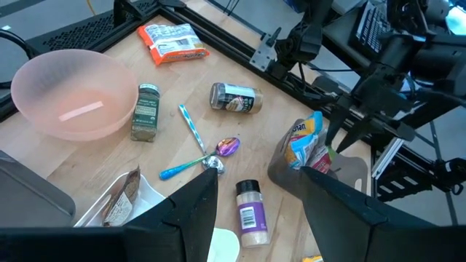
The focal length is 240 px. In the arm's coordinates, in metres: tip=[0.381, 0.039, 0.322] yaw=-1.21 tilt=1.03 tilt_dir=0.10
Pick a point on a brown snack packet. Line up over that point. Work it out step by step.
Brown snack packet: pixel (119, 207)
Spot straight below the gripper: below the image
Offset right in the image: about -0.067 m
Offset up in the image: about 0.048 m
Image right, in the arm's axes = (cos(yaw), sin(yaw)) = (cos(-1.21), sin(-1.21)) = (0.353, -0.936)
Image up, in the arm's axes = (-sin(yaw), cos(yaw)) = (0.936, 0.353)
Move = offset right * image right + offset up * image up = -0.067 * (0.353, -0.936) + 0.048 * (0.936, 0.353) = (0.021, 0.080) m
Target = tip + move = (0.381, 0.039) + (0.021, 0.080) = (0.402, 0.119) m
Length of the move = sqrt(0.021^2 + 0.080^2) = 0.083 m
Already lined up (within 0.02 m)? 0.083 >= 0.02, so no
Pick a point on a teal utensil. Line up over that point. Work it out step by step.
Teal utensil: pixel (228, 145)
Spot straight below the gripper: below the image
Offset right in the image: about 0.100 m
Offset up in the image: about 0.217 m
Image right, in the arm's axes = (cos(yaw), sin(yaw)) = (cos(-1.21), sin(-1.21)) = (0.353, -0.936)
Image up, in the arm's axes = (-sin(yaw), cos(yaw)) = (0.936, 0.353)
Move = offset right * image right + offset up * image up = 0.100 * (0.353, -0.936) + 0.217 * (0.936, 0.353) = (0.238, -0.017) m
Target = tip + move = (0.381, 0.039) + (0.238, -0.017) = (0.619, 0.022) m
Length of the move = sqrt(0.238^2 + (-0.017)^2) = 0.239 m
Already lined up (within 0.02 m)? 0.239 >= 0.02, so no
